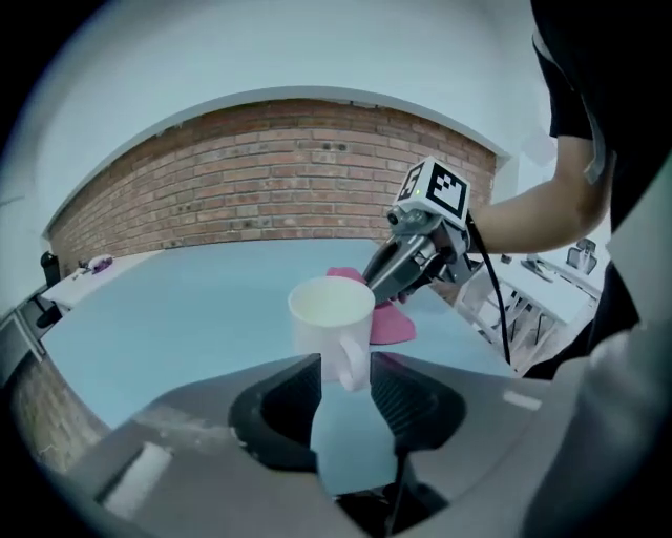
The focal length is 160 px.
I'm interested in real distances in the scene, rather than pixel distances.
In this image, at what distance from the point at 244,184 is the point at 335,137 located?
46.6cm

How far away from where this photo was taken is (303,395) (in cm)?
7.2

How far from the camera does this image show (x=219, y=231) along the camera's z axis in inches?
26.63

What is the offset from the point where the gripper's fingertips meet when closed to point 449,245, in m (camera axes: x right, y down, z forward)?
(0.116, -0.086, 0.048)

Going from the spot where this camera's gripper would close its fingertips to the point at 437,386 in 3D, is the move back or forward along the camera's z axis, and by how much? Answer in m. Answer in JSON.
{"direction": "back", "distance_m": 0.064}

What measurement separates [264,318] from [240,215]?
65.0cm

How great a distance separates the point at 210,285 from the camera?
33.2cm

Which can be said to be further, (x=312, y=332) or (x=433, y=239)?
(x=433, y=239)

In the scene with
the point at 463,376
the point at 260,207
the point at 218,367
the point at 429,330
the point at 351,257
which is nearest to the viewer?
the point at 463,376

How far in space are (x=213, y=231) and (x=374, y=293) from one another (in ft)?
2.86

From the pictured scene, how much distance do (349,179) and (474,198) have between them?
0.80 meters

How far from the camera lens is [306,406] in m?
0.07

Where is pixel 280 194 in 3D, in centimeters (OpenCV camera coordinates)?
(-27.2, -36.1, 65.9)

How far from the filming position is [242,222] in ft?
2.23

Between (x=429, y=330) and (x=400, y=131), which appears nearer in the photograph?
(x=429, y=330)

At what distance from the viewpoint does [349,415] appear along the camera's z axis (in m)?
0.12

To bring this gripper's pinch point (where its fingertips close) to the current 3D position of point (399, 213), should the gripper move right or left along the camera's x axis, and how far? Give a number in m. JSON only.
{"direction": "right", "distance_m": 0.072}

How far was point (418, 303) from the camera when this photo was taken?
298 mm

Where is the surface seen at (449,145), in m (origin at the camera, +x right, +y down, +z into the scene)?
(0.599, -0.702, 0.623)

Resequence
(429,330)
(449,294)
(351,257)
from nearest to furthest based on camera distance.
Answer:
(429,330) < (351,257) < (449,294)

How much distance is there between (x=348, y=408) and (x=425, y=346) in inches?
5.45

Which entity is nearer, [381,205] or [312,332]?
[312,332]

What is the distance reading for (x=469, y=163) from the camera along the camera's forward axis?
0.67 meters

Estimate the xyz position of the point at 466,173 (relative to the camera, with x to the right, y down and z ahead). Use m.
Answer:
(0.742, -0.588, 0.694)

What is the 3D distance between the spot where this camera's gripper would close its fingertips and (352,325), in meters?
0.02

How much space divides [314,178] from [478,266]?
700 millimetres

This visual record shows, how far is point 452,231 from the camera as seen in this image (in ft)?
0.49
